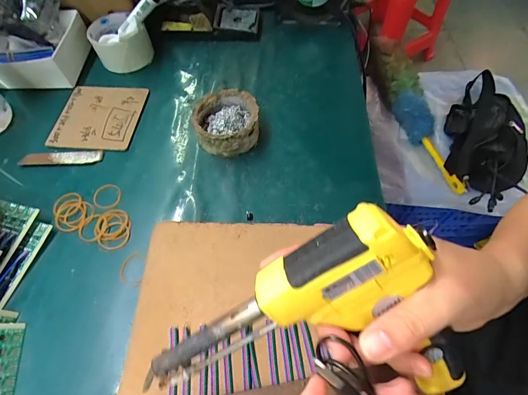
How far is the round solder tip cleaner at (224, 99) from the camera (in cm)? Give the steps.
Edges: (225, 89), (225, 156)
Real size ≈ 8.6 cm
Size in pixels = 156 - 89 = 67 px
Focal length ≈ 320 px
Distance = focal length · real size / size in pixels = 320 · 8.6 / 67 = 41.1 cm
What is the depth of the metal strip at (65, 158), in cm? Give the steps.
Edges: (20, 159), (103, 157)
Real size ≈ 10.4 cm
Size in pixels = √((103 - 20)² + (159 - 157)²) = 83 px
Distance = focal length · real size / size in pixels = 320 · 10.4 / 83 = 40.1 cm
